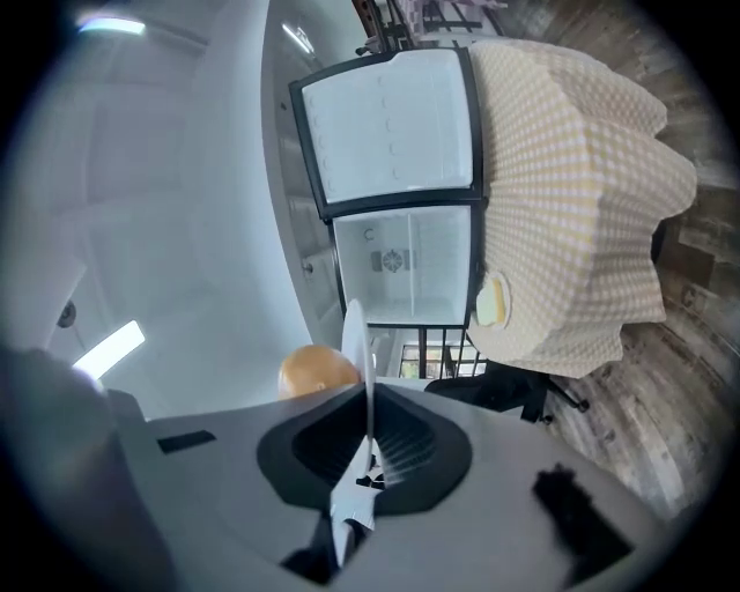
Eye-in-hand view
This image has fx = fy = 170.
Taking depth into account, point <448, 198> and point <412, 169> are 12cm apart.
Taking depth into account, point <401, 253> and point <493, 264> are 37cm apart.
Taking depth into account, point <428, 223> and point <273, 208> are 142cm apart.
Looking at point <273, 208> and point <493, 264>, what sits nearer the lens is point <493, 264>.
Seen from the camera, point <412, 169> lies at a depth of 36cm.
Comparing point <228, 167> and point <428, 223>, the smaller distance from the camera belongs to point <428, 223>.
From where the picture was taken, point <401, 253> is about 71cm away.
